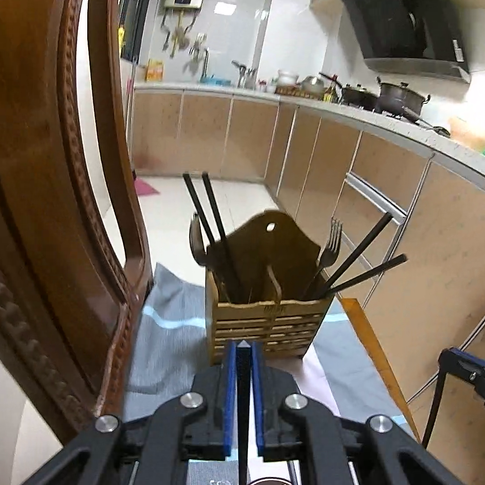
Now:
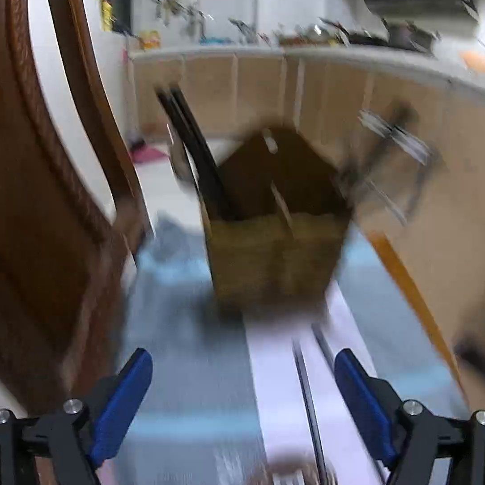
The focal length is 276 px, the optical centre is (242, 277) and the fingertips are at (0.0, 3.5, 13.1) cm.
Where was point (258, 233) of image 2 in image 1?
[252, 301]
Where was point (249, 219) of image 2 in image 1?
[245, 286]
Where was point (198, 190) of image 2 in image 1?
[207, 261]
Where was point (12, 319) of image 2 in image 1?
[57, 357]
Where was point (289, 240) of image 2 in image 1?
[278, 311]
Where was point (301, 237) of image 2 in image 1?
[288, 310]
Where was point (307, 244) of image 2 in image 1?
[292, 313]
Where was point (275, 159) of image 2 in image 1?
[271, 237]
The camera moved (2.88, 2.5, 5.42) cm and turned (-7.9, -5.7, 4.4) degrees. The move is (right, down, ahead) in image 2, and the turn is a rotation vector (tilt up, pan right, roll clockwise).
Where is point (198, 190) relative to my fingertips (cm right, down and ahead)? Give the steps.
Match in image 1: (207, 261)
Lens distortion: too large to triangulate
Depth ≈ 24.3 cm
Right of the camera ≈ -4.0 cm
Down from the camera ≈ -8.0 cm
From the fingertips = (right, down, depth) - fingertips = (-4.0, -8.0, 24.3) - (0.0, 3.5, 13.1) = (-4.0, -11.5, 11.2) cm
Between the fingers? no
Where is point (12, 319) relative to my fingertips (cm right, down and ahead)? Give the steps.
Match in image 1: (57, 357)
Lens distortion: too large to triangulate
Depth ≈ 11.7 cm
Right of the camera ≈ -13.4 cm
Down from the camera ≈ 2.4 cm
From the fingertips = (right, down, depth) - fingertips = (-13.4, 2.4, 11.7) - (0.0, 3.5, 13.1) = (-13.4, -1.1, -1.4) cm
Between the fingers? no
